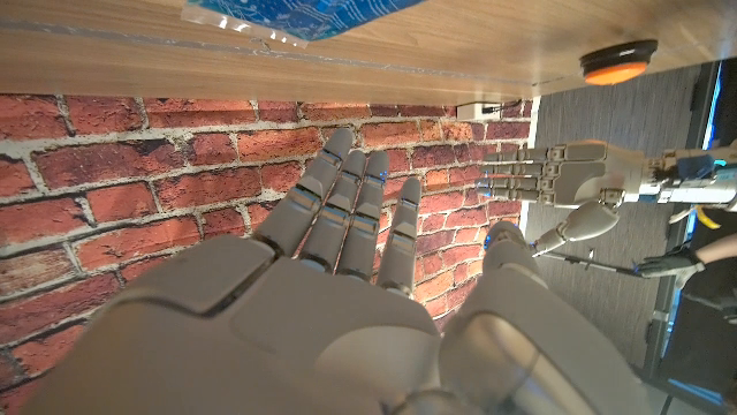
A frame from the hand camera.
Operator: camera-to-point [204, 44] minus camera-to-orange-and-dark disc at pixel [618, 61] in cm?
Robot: -12.2
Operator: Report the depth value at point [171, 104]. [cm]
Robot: 48.6
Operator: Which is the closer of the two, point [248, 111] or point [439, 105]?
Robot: point [248, 111]
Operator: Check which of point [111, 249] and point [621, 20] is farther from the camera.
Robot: point [111, 249]
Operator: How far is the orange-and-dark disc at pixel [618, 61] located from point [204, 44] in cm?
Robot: 55.9
